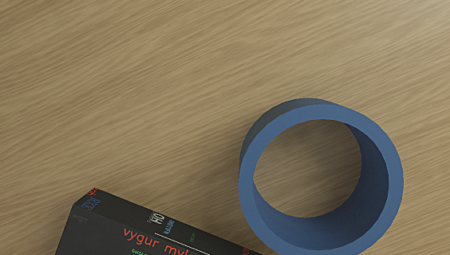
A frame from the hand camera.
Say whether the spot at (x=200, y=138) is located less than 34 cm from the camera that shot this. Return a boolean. true
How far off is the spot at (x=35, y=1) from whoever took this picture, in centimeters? 24.7
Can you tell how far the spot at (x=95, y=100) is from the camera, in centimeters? 25.5
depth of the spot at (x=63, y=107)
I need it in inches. 10.1
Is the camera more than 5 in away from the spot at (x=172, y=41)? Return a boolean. true
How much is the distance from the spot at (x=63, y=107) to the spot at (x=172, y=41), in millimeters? 88
